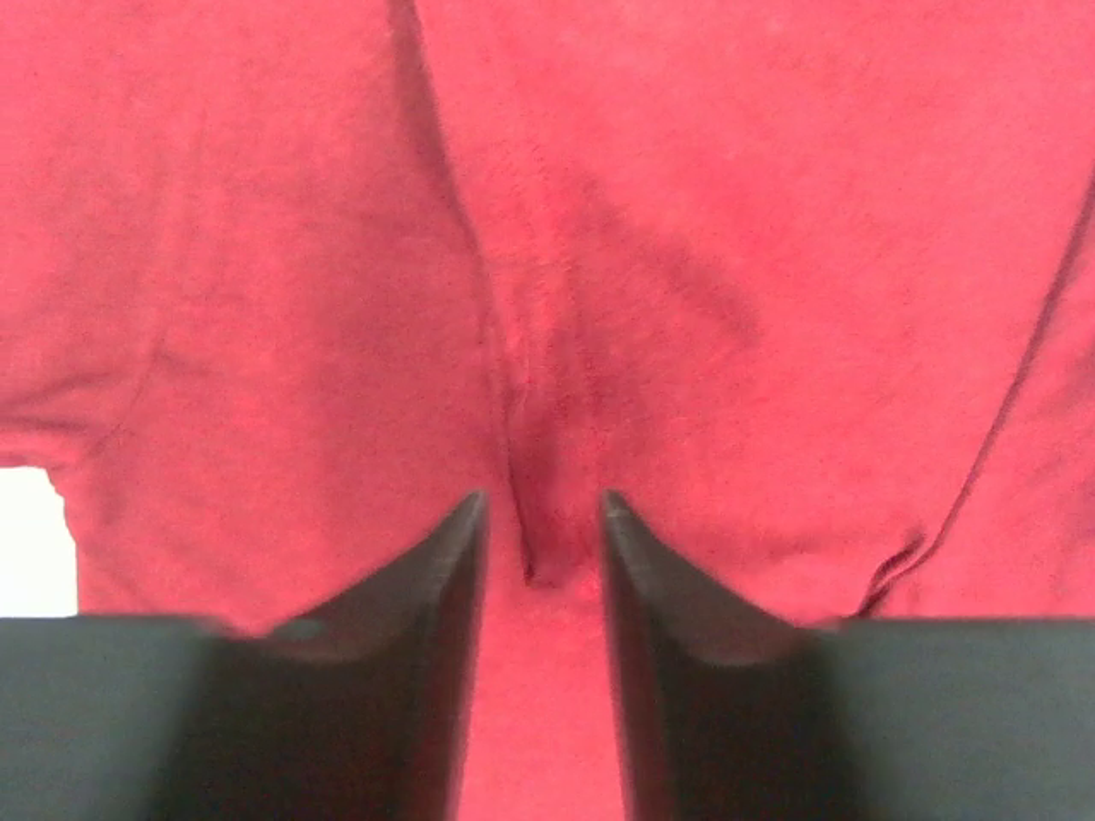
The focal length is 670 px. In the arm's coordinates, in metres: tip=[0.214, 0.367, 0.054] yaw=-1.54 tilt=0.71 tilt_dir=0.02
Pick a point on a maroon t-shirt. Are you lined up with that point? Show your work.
Maroon t-shirt: pixel (355, 264)
Going straight down, the gripper lands at: (543, 466)
Error right in the image ≈ -0.049 m
Error up in the image ≈ 0.055 m
Image right, in the arm's axes = (cos(yaw), sin(yaw)) = (cos(-1.54), sin(-1.54)) = (0.031, -1.000)
Image up, in the arm's axes = (-sin(yaw), cos(yaw)) = (1.000, 0.031)
Move = error right × image right + error up × image up = -0.049 × (0.031, -1.000) + 0.055 × (1.000, 0.031) = (0.053, 0.051) m
Goal = tip + move = (0.214, 0.367) + (0.053, 0.051) = (0.267, 0.418) m
Distance to move = √(0.053² + 0.051²) = 0.074 m
Lined up (within 0.02 m)? 0.074 ≥ 0.02, so no
